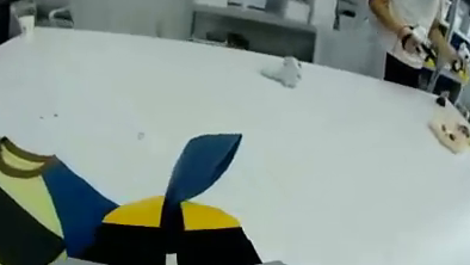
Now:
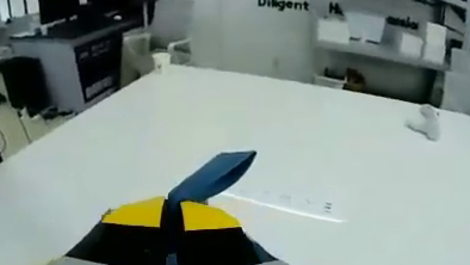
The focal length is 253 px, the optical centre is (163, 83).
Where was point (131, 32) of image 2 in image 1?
[19, 3]
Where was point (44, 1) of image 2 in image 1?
out of view
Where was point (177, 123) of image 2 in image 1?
[26, 73]
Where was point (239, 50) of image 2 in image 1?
[123, 17]
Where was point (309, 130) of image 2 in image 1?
[145, 75]
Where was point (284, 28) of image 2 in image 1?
out of view
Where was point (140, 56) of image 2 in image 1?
hidden
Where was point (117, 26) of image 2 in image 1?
out of view
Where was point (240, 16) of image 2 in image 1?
out of view
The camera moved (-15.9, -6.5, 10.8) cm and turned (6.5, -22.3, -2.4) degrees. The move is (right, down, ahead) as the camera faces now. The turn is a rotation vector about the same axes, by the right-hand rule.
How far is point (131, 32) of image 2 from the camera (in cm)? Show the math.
In image 1: (19, 3)
Lens distortion: too large to triangulate
Depth ≈ 244.1 cm
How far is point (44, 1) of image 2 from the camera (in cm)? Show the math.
In image 1: out of view, so can't triangulate
Depth ≈ 249.7 cm
